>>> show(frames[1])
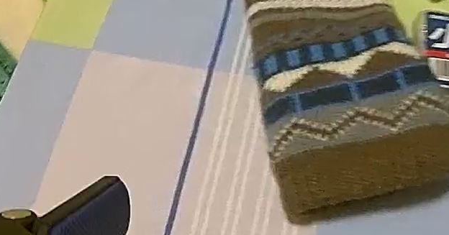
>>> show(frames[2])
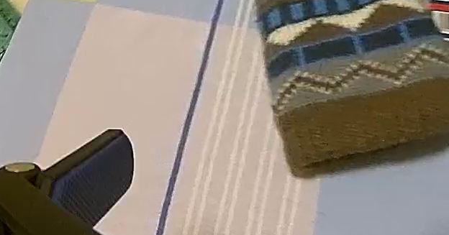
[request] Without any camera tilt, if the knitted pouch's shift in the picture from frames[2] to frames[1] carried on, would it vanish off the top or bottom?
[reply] bottom
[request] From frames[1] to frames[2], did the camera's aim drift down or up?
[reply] down
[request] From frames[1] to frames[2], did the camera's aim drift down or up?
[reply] down
